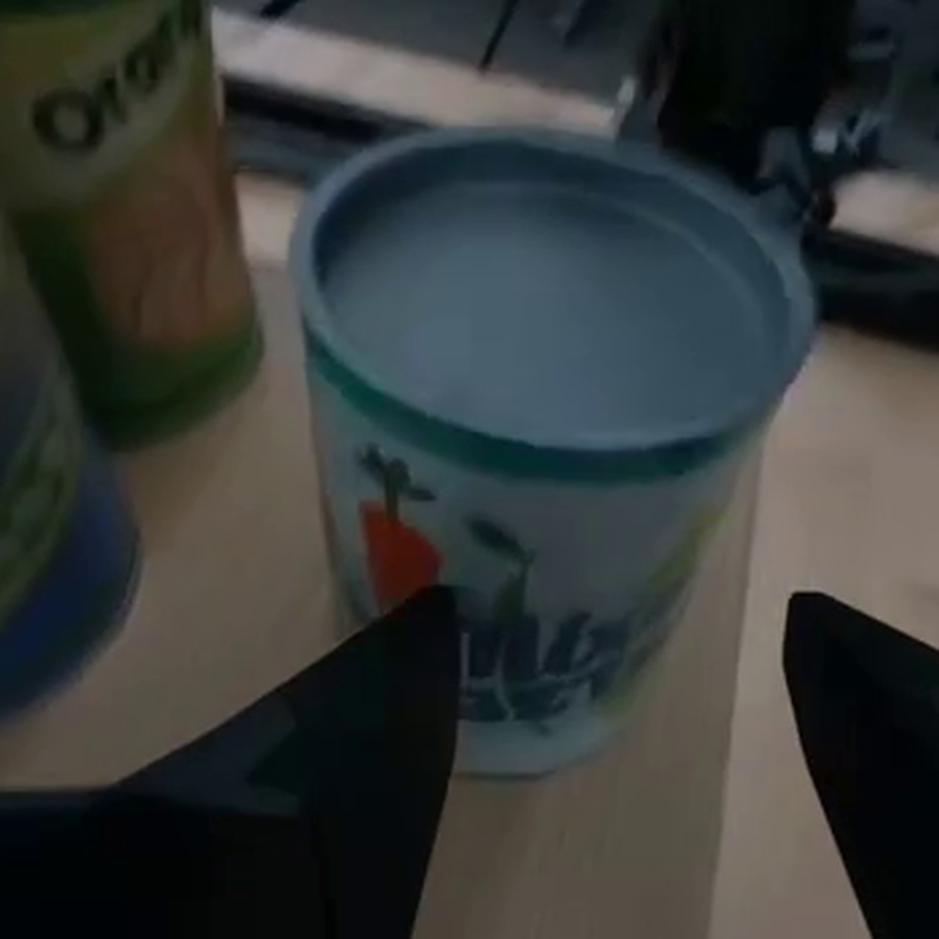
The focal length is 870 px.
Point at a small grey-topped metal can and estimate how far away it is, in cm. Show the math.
Position in the image: (559, 307)
Edge pixels: (306, 340), (710, 533)
Apparent size = √((710 - 306)² + (533 - 340)²) = 448 px
Real size ≈ 5.6 cm
Depth = focal length · real size / apparent size = 870 · 5.6 / 448 = 10.9 cm
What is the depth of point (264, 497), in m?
0.180
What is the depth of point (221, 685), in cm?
15.3
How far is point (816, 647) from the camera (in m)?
0.097
